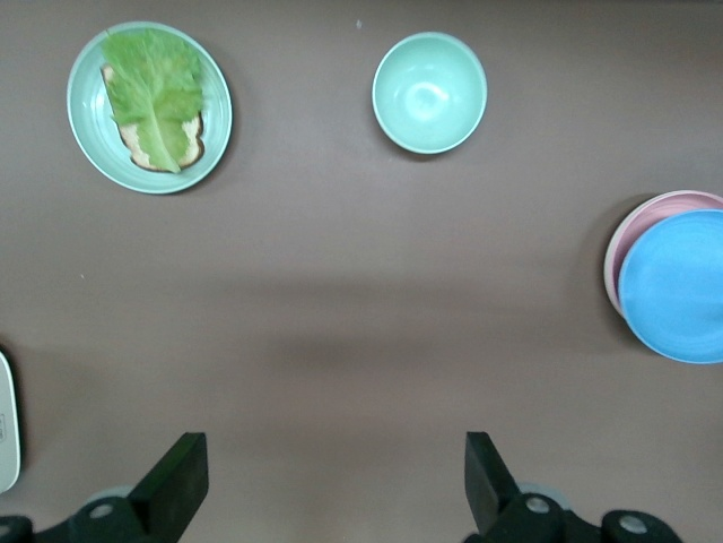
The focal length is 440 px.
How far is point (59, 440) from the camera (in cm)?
63.1
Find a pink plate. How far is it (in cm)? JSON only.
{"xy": [669, 204], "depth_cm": 57.7}
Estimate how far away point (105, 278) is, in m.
0.594
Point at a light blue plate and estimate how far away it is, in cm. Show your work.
Pixel: (96, 135)
Opposite edges: (87, 44), (211, 169)
Apparent size = √((211 - 87)² + (169 - 44)²) = 176 px
True size ≈ 20.9 cm
Depth = focal length · true size / apparent size = 440 · 20.9 / 176 = 52.2 cm
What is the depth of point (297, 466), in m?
0.645
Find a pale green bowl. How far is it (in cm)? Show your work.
Pixel: (430, 82)
Opposite edges: (429, 32), (429, 153)
Apparent size = 153 - 32 = 121 px
True size ≈ 14.3 cm
Depth = focal length · true size / apparent size = 440 · 14.3 / 121 = 52.0 cm
